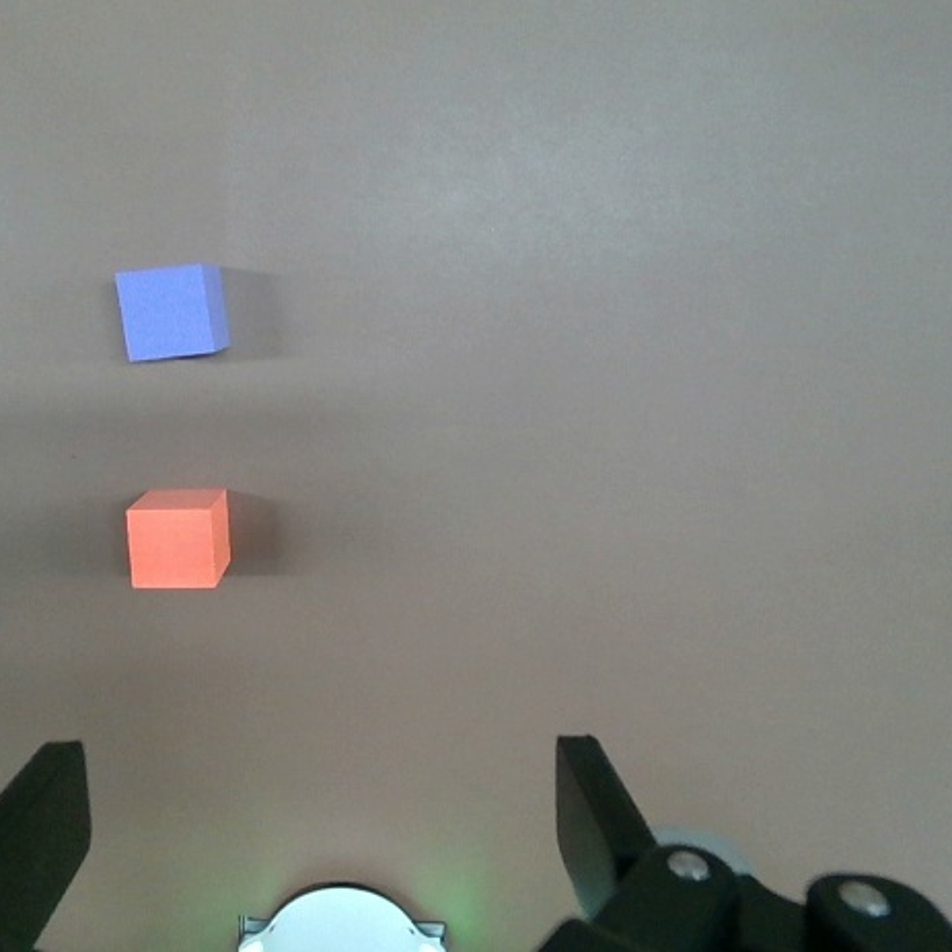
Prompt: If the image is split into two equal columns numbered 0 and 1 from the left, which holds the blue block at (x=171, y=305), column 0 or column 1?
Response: column 0

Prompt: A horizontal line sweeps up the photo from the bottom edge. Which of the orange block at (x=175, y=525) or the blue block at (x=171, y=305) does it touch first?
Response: the orange block

